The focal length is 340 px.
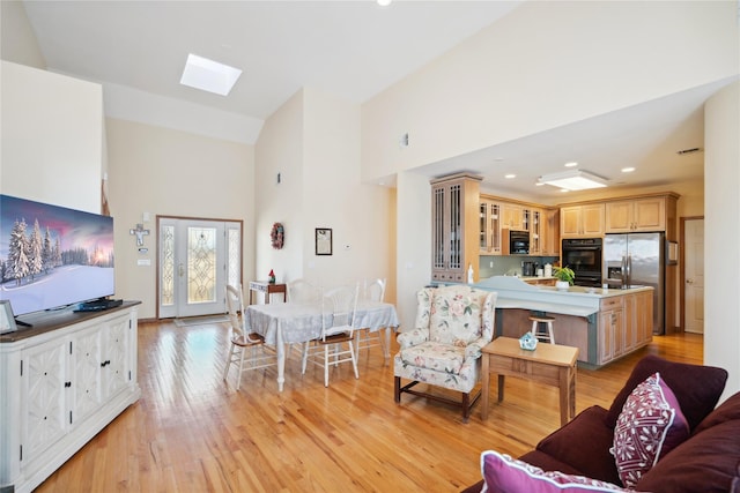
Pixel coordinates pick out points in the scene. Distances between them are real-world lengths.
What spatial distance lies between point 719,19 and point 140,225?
8.05 metres

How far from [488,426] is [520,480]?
226 centimetres

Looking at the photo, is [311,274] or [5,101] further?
[311,274]

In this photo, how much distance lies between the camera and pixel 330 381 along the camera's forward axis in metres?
3.65

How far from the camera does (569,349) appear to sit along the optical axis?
2789 mm

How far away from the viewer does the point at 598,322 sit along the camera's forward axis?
386 cm

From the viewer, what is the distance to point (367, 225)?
20.7 ft

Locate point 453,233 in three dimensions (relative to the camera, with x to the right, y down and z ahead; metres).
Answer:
(1.31, -0.20, 5.38)

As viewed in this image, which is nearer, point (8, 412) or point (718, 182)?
point (8, 412)

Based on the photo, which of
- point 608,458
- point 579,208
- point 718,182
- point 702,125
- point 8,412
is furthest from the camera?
point 579,208

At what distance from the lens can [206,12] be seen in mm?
3941

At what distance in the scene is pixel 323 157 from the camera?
19.0ft

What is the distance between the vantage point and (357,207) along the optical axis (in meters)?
6.20

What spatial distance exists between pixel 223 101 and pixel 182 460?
19.7 feet

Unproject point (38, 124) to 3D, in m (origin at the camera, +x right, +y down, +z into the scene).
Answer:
(-2.70, -1.00, 2.79)

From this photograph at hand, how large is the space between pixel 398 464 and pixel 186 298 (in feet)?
20.3

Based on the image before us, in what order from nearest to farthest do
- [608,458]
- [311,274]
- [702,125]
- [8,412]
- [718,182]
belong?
[608,458], [8,412], [718,182], [702,125], [311,274]

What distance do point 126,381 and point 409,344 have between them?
253cm

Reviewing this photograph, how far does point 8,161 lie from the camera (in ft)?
8.68

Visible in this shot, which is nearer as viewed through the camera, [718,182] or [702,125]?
[718,182]

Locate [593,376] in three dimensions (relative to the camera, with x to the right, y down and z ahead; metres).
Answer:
(2.48, 1.45, 3.80)

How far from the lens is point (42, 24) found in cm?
420

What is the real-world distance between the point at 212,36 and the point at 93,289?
135 inches
